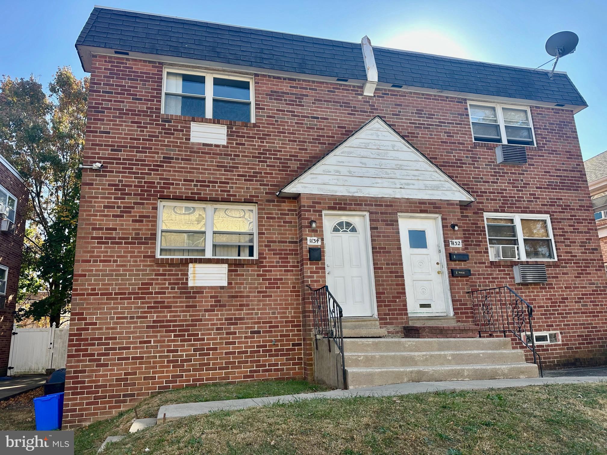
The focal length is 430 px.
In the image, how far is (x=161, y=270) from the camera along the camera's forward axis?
7496 millimetres

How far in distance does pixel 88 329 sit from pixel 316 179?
4779 mm

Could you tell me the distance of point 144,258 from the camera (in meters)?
7.48

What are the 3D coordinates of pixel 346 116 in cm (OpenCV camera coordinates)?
(95, -244, 943)

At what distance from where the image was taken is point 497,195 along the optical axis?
986cm

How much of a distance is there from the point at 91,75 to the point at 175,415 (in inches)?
257

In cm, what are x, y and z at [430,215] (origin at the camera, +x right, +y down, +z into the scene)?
(263, -26, 893)

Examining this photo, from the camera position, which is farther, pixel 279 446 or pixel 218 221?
pixel 218 221

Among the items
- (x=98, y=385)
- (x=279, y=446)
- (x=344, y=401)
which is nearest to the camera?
(x=279, y=446)

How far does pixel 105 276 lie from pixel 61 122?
1710 cm

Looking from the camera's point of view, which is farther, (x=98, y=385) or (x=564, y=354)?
(x=564, y=354)

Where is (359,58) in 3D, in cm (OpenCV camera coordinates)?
(128, -385, 984)

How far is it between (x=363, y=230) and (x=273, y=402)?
14.0 feet

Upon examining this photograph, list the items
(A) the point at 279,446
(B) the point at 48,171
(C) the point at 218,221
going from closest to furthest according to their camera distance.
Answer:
(A) the point at 279,446
(C) the point at 218,221
(B) the point at 48,171

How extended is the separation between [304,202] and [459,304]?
372 centimetres

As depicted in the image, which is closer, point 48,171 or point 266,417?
point 266,417

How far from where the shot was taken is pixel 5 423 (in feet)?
23.7

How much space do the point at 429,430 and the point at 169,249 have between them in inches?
212

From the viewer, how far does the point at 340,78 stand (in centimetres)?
945

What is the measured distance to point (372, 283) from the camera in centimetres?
827

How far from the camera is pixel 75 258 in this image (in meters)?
7.11

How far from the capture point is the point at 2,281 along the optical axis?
15.8m

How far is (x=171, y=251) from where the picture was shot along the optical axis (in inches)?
306
